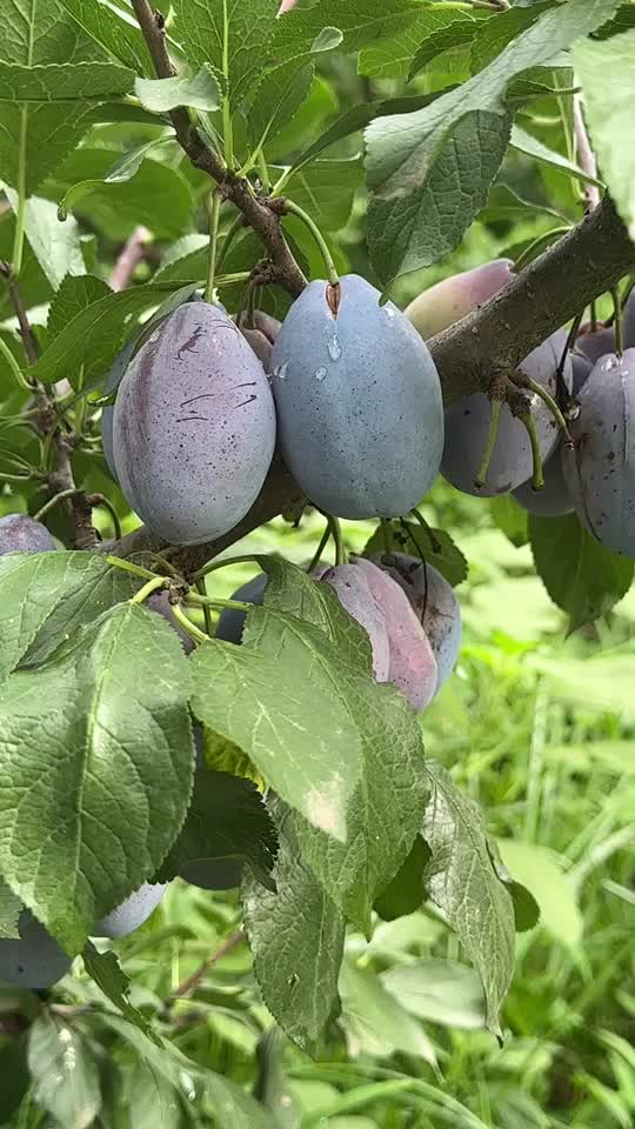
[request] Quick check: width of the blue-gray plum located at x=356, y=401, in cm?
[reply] roughly 3.3 cm
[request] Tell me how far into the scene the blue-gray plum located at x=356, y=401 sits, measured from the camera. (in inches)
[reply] It's about 14.3 in away.
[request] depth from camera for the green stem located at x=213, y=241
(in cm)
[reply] Estimated at 37.2 cm.
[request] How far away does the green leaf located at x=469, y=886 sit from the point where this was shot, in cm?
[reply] Around 39.7 cm.
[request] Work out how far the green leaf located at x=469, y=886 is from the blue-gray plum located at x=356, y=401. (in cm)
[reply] Approximately 10.9 cm.
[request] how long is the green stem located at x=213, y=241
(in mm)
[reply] My estimate is 23 mm.
